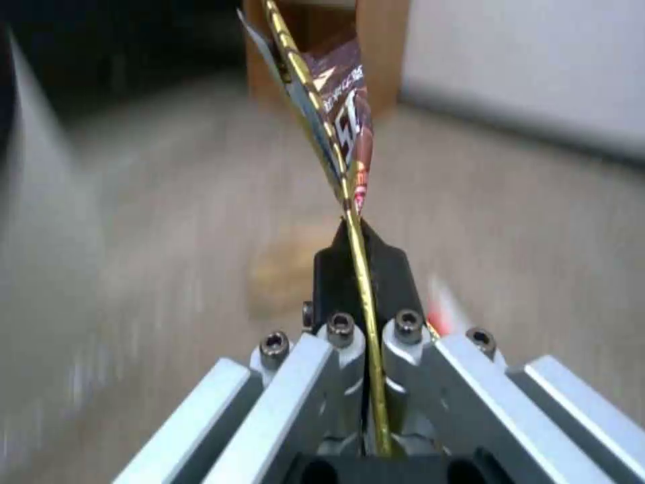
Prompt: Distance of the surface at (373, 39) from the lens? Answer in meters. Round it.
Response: Around 0.90 meters.

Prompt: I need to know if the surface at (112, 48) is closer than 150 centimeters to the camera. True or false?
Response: True.

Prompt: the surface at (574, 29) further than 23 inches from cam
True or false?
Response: True.

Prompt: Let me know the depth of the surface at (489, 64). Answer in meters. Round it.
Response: Roughly 0.95 meters from the viewpoint.

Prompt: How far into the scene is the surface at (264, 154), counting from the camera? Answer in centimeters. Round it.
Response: The surface at (264, 154) sits about 93 centimeters away.

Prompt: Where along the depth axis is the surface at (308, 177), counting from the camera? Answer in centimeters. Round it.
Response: It's about 83 centimeters away.

